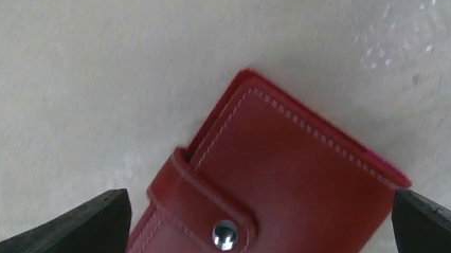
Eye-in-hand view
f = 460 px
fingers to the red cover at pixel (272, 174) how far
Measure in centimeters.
~1.9 centimeters

